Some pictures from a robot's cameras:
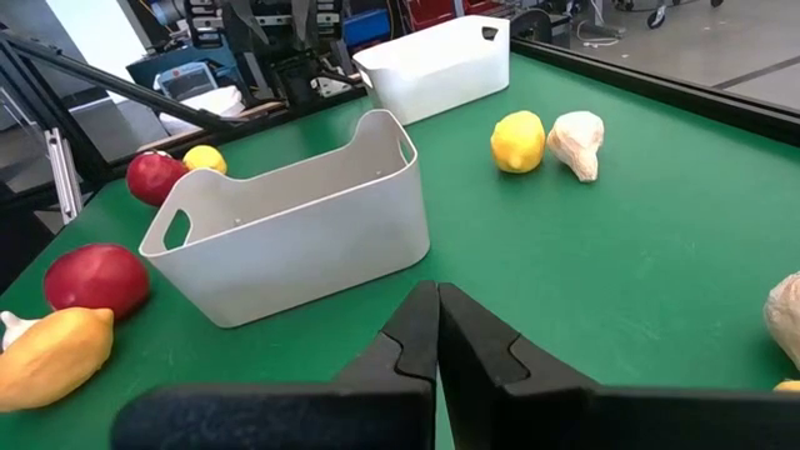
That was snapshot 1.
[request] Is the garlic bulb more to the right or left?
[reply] Right
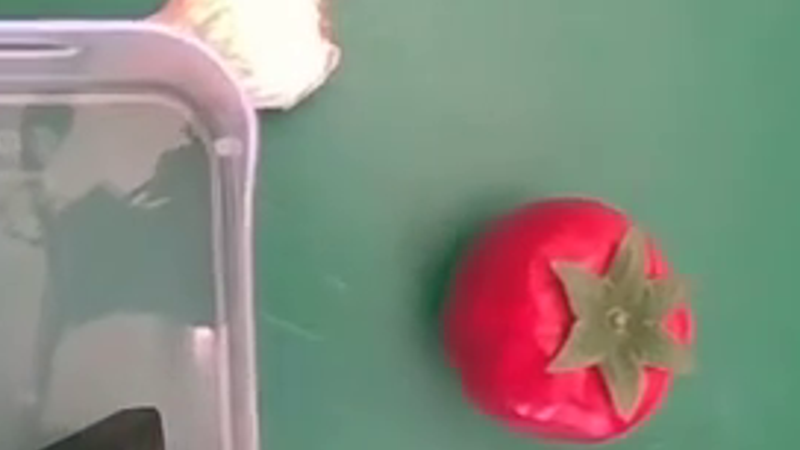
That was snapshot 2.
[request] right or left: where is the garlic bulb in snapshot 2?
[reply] Left
